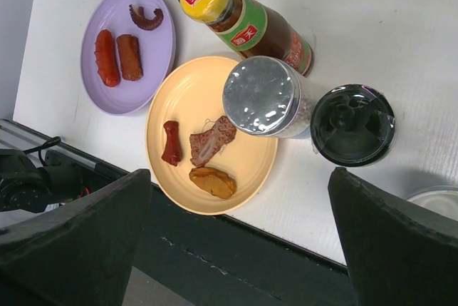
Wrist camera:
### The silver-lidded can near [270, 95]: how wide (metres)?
I'd estimate 0.069m.

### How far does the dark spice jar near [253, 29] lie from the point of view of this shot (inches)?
9.2in.

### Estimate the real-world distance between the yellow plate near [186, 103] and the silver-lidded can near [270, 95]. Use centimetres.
About 23.7cm apart.

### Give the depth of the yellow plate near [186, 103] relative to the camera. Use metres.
Depth: 0.429m.

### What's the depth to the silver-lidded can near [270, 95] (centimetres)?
Maybe 21.4cm.

